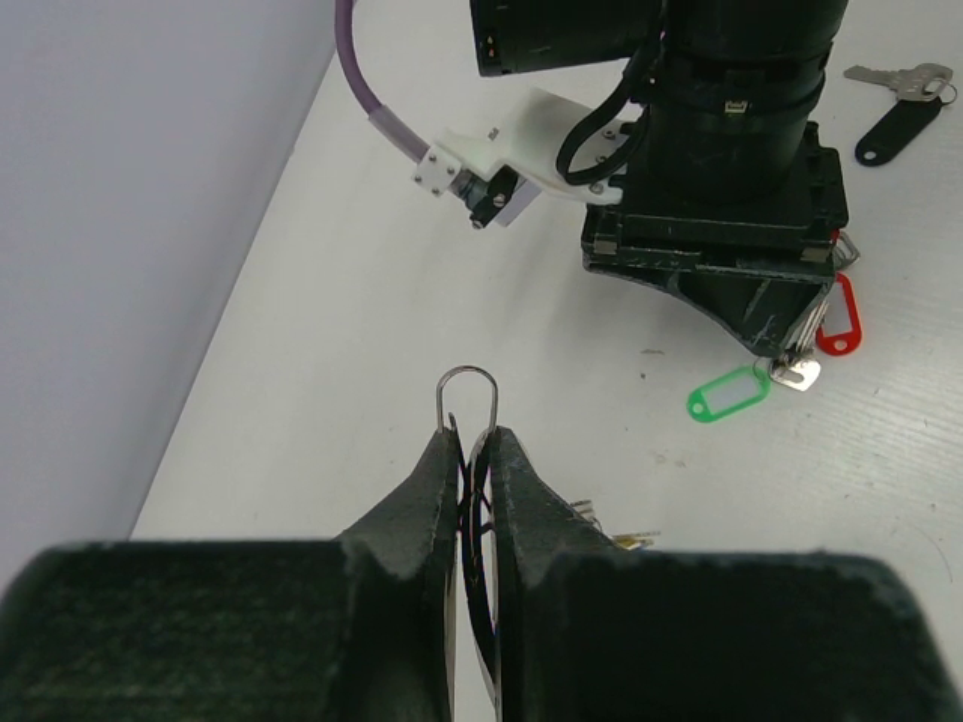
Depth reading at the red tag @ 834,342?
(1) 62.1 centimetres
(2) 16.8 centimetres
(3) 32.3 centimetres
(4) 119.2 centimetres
3
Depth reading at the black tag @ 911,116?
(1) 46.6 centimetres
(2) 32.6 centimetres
2
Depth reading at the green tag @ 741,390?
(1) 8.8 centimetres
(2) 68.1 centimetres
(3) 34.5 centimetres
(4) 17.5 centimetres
3
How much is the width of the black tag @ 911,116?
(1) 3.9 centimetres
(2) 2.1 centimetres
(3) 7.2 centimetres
2
